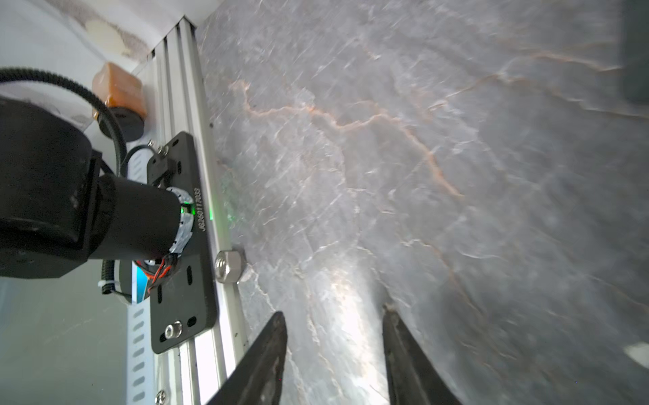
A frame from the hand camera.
Camera-to-pixel (522, 107) range? -> About 0.135m
Depth to the silver nut located at (228, 264), please. -> About 0.182m
Which is the far one, pixel (152, 222) or pixel (442, 370)? -> Pixel (152, 222)
Given pixel (586, 330) and pixel (428, 109), return the one closer to the camera. -> Pixel (586, 330)
Estimate the camera's range to pixel (552, 356). -> About 0.105m
What distance separates pixel (507, 275) from the camera? -> About 0.119m
Any idea how far pixel (522, 107) is from the silver nut located at (228, 264)? -> About 0.224m
